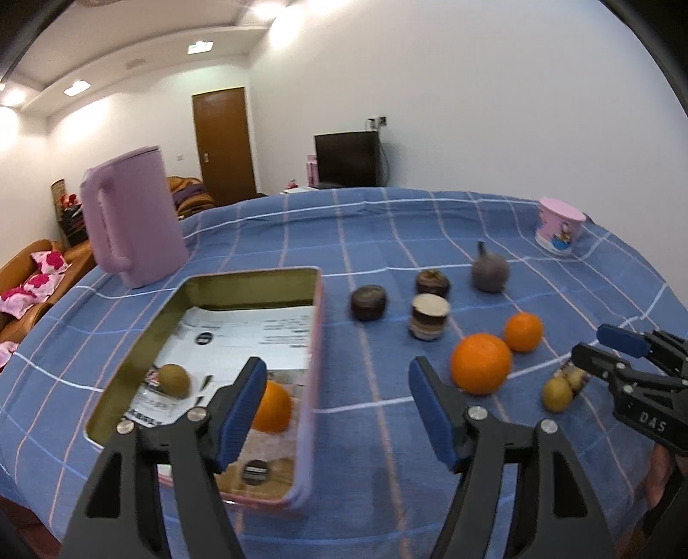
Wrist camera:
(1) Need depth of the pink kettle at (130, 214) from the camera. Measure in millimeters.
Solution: approximately 288 mm
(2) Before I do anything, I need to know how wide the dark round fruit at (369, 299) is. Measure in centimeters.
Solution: approximately 3.3 cm
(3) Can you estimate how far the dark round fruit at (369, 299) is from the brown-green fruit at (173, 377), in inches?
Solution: approximately 7.1 in
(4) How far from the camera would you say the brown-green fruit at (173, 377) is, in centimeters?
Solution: approximately 16.3 cm
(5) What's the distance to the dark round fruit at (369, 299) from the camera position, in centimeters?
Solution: approximately 24.0 cm
